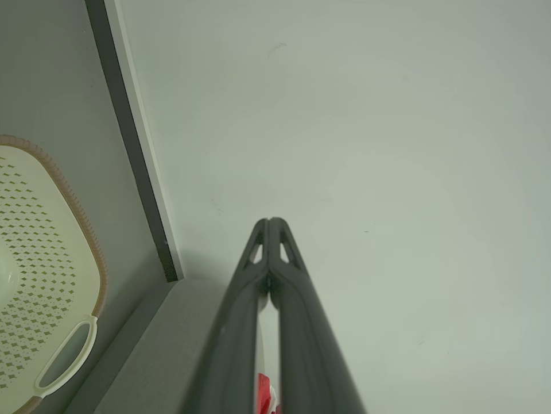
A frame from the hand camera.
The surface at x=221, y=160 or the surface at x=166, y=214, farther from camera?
Of the surface at x=221, y=160 and the surface at x=166, y=214, the more remote from the camera is the surface at x=166, y=214.
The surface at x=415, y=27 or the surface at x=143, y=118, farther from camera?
Of the surface at x=415, y=27 and the surface at x=143, y=118, the more remote from the camera is the surface at x=143, y=118.
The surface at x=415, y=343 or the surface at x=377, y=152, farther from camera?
Of the surface at x=415, y=343 and the surface at x=377, y=152, the more remote from the camera is the surface at x=415, y=343.
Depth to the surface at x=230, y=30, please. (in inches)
The scene depth at the surface at x=230, y=30 is 15.3in.
